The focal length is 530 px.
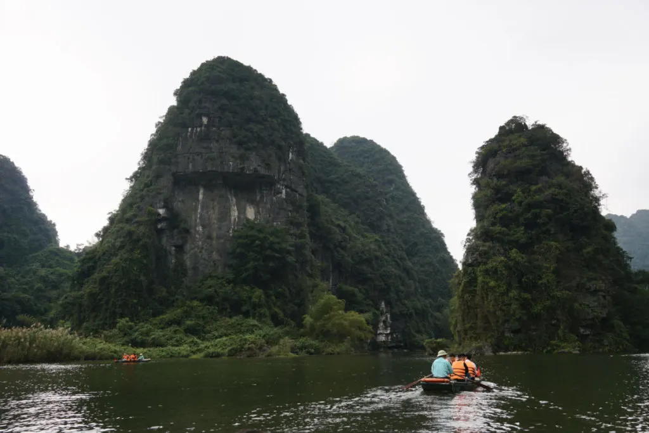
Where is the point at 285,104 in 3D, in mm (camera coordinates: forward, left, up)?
(64875, 4796, 13726)

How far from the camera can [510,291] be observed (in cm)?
4131

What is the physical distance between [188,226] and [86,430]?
150 ft

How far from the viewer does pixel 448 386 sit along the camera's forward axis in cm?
1475

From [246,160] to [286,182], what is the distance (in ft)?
21.1

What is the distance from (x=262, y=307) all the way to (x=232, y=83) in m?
26.3

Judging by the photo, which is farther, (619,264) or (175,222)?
(175,222)

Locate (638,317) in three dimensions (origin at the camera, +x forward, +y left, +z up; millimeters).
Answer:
(42188, -25129, -8063)

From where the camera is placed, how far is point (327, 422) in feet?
34.9

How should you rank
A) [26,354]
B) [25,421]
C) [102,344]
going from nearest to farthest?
1. [25,421]
2. [26,354]
3. [102,344]

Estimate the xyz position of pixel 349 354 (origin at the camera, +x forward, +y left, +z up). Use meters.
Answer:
(47.47, -2.25, -12.38)

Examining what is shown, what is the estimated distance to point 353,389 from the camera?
16.7 metres

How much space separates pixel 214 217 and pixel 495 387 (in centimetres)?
4223

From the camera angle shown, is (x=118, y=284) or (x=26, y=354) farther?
(x=118, y=284)

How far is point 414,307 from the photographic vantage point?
75.7 m

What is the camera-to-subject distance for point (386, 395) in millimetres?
14938

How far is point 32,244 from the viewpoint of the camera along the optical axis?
7356 centimetres

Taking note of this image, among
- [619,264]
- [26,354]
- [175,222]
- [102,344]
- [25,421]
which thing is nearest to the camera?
[25,421]

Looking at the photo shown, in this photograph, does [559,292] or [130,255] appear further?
[130,255]

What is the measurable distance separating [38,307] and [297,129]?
115 feet

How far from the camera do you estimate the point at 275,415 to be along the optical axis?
37.3 ft

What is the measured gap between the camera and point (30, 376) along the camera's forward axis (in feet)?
67.4

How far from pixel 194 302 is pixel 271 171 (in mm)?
16258
